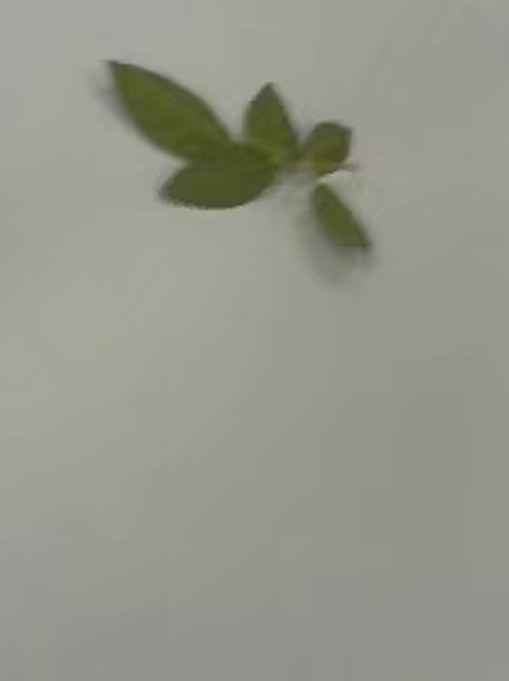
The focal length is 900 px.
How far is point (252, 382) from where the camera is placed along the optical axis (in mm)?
427

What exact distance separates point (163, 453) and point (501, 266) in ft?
0.748

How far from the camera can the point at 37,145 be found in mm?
435

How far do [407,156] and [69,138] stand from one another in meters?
0.195

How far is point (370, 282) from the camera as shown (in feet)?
1.546

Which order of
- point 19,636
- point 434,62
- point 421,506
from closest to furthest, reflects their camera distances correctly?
point 19,636, point 421,506, point 434,62

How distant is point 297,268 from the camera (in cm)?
46.0

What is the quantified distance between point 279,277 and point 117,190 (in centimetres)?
9.2

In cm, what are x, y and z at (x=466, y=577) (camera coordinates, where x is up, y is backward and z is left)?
(-10.9, -42.8, -9.9)

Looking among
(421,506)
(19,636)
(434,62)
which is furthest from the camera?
(434,62)

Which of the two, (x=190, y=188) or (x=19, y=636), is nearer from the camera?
(x=19, y=636)

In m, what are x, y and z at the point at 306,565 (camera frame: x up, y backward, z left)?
(-0.098, -0.404, -0.023)

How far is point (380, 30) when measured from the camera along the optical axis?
545 millimetres

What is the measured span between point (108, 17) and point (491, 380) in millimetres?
286

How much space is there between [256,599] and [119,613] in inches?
2.30

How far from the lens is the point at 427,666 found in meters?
0.406

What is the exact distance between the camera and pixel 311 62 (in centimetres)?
51.6

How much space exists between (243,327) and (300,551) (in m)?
0.107

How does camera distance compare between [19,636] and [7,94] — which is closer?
[19,636]

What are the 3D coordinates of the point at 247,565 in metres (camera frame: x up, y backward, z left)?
(-0.095, -0.396, 0.003)

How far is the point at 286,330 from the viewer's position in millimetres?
444

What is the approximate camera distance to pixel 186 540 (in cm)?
39.0
